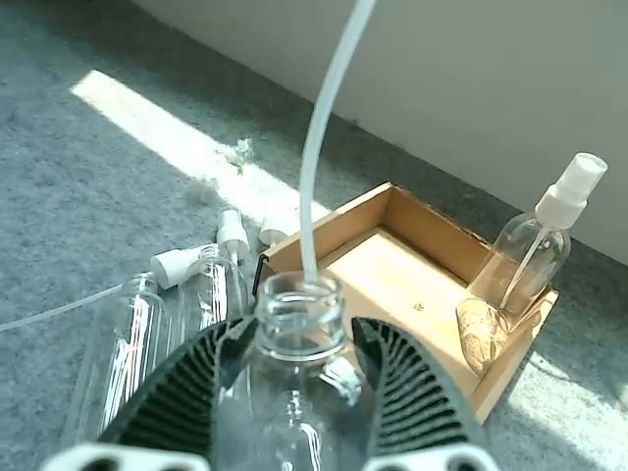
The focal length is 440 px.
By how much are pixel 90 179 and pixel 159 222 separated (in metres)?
0.074

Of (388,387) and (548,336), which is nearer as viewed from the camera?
(388,387)

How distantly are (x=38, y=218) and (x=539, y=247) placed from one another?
13.17 inches

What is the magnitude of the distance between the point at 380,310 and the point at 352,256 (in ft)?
0.175

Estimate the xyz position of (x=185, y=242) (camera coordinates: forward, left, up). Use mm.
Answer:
(326, 103, -5)

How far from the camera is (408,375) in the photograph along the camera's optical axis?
0.091 meters

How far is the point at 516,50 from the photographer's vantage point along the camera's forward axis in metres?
0.402

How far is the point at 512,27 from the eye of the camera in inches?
15.54

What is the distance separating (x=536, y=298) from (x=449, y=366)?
74 mm

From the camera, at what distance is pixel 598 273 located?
413mm

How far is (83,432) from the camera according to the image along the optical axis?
21.6 centimetres

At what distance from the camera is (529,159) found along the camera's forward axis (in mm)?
438

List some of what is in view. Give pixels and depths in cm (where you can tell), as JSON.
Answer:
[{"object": "clear open bottle", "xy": [299, 320]}, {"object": "cardboard box", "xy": [412, 281], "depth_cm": 34.6}]

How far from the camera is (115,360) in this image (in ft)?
0.810

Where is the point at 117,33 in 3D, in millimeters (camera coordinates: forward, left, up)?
(565, 265, 258)

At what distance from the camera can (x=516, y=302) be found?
0.303 metres

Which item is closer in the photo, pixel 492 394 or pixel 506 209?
pixel 492 394
